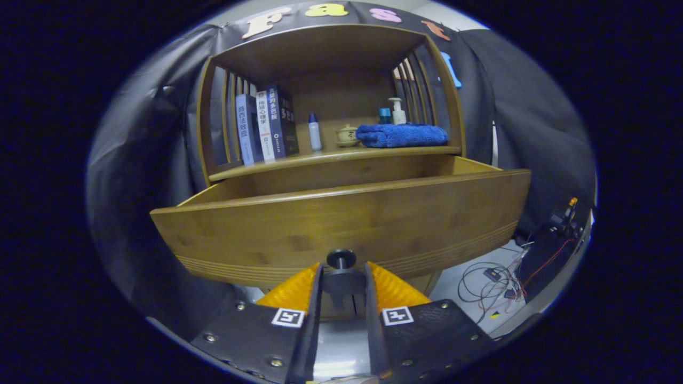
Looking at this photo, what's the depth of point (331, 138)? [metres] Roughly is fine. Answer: Maybe 0.60 m.
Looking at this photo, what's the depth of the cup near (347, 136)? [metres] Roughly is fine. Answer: Maybe 0.49 m.
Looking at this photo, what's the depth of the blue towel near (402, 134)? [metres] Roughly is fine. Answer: Maybe 0.30 m.
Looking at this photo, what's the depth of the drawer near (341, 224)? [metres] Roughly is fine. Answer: Maybe 0.14 m.
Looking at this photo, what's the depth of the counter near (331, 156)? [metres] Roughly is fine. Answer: Maybe 0.28 m.
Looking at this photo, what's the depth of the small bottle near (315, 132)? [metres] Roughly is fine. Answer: Maybe 0.49 m.
